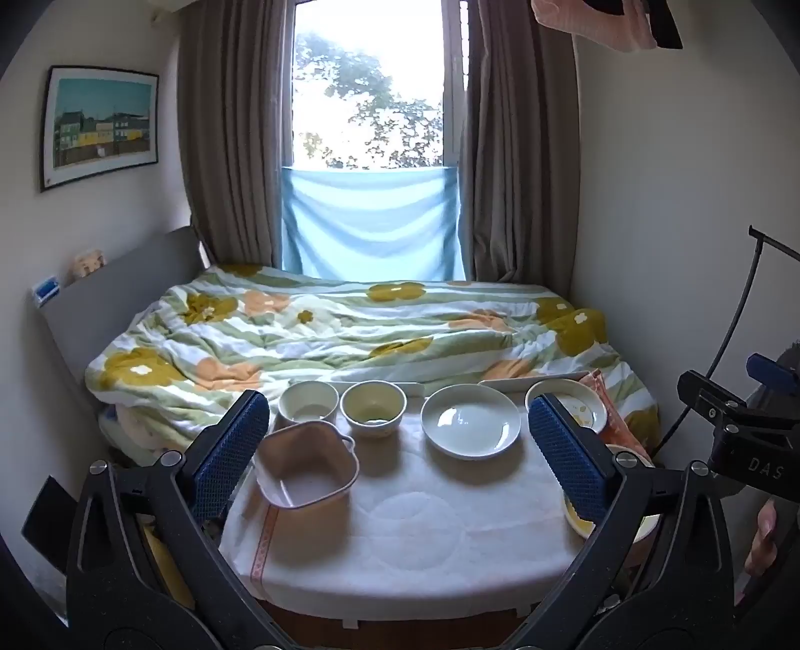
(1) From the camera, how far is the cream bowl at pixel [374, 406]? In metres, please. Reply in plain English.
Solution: From the viewpoint of this photo, the cream bowl at pixel [374, 406] is 0.56 m away.
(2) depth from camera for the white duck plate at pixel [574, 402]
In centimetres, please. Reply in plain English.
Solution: From the viewpoint of this photo, the white duck plate at pixel [574, 402] is 55 cm away.
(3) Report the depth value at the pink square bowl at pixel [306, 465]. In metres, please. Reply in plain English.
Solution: Along the camera's viewing axis, the pink square bowl at pixel [306, 465] is 0.45 m out.
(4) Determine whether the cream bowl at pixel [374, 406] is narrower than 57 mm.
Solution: no
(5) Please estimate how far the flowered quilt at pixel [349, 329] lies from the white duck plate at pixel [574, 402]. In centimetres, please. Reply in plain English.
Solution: Going straight from the flowered quilt at pixel [349, 329] to the white duck plate at pixel [574, 402] covers 84 cm.
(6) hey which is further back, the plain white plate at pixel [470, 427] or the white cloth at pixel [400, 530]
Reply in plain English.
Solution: Checking the plain white plate at pixel [470, 427] against the white cloth at pixel [400, 530], the farther from the camera turns out to be the plain white plate.
